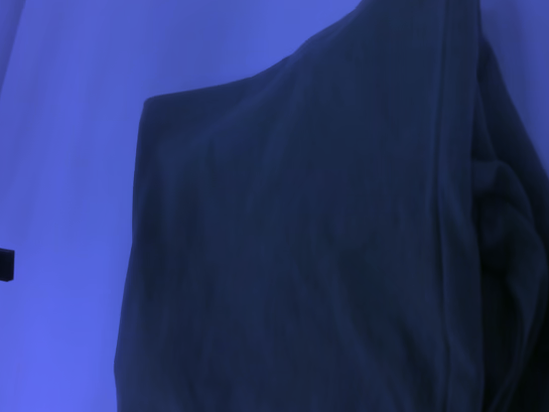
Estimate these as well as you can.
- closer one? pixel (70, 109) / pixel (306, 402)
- pixel (306, 402)
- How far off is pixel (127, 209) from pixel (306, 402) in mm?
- 290 millimeters
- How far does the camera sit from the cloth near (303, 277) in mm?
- 265 millimeters
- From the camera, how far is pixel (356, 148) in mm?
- 261 millimeters
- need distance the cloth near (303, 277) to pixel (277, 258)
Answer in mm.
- 21 millimeters
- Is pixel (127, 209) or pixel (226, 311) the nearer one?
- pixel (226, 311)
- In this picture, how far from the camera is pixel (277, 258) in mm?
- 282 millimeters
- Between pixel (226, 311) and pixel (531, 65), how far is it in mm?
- 179 millimeters
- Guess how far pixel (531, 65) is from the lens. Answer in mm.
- 254 millimeters
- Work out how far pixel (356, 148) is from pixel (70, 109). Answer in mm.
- 468 millimeters
